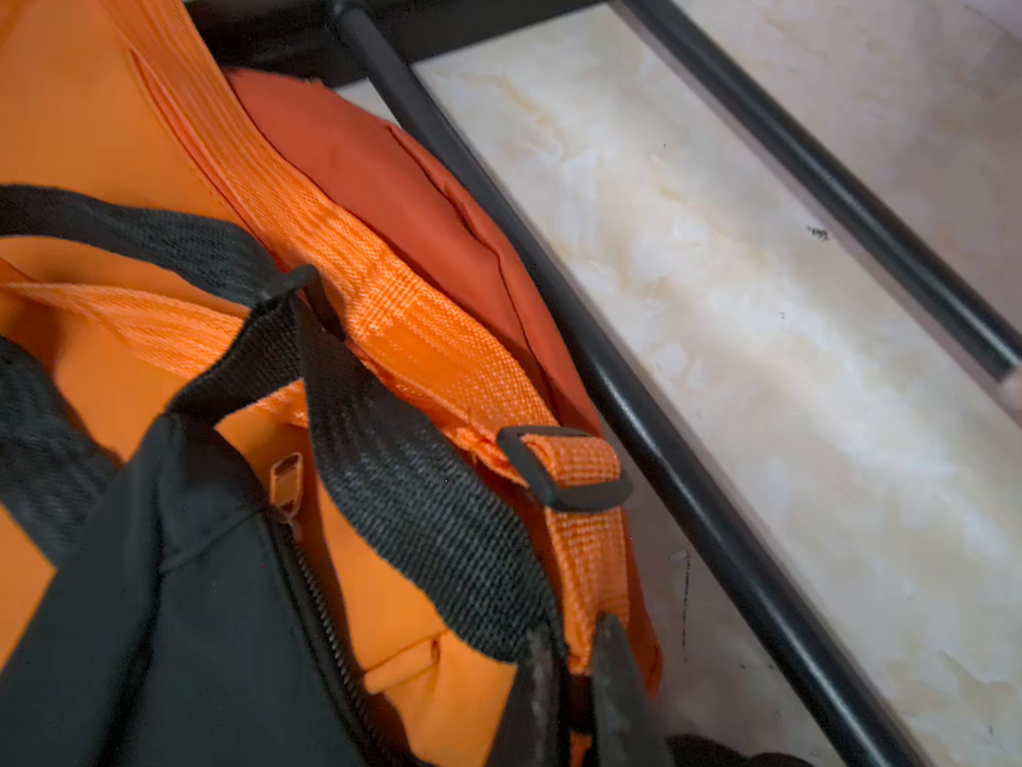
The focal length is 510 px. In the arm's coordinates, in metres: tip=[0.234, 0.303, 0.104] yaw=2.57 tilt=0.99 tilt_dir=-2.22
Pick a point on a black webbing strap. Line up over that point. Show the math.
Black webbing strap: pixel (47, 496)
Where the gripper would land: (581, 649)
Offset right in the picture ≈ -0.138 m
Offset up in the picture ≈ 0.033 m
Picture right, in the arm's axes = (cos(yaw), sin(yaw)) = (cos(2.57), sin(2.57)) = (-0.841, 0.541)
Picture up, in the arm's axes = (-sin(yaw), cos(yaw)) = (-0.541, -0.841)
Move = offset right · picture right + offset up · picture up = -0.138 · (-0.841, 0.541) + 0.033 · (-0.541, -0.841) = (0.098, -0.102) m
New position = tip + move = (0.234, 0.303) + (0.098, -0.102) = (0.332, 0.201) m
Distance to move = √(0.098² + (-0.102)²) = 0.141 m
Lined up before moving (within 0.02 m)? 0.141 ≥ 0.02, so no
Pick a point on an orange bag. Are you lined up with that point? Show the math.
Orange bag: pixel (71, 88)
Where the gripper would land: (581, 649)
Offset right in the picture ≈ -0.178 m
Offset up in the picture ≈ 0.161 m
Picture right, in the arm's axes = (cos(yaw), sin(yaw)) = (cos(2.57), sin(2.57)) = (-0.841, 0.541)
Picture up, in the arm's axes = (-sin(yaw), cos(yaw)) = (-0.541, -0.841)
Move = offset right · picture right + offset up · picture up = -0.178 · (-0.841, 0.541) + 0.161 · (-0.541, -0.841) = (0.063, -0.232) m
New position = tip + move = (0.234, 0.303) + (0.063, -0.232) = (0.297, 0.071) m
Distance to move = √(0.063² + (-0.232)²) = 0.240 m
Lined up (within 0.02 m)? 0.240 ≥ 0.02, so no
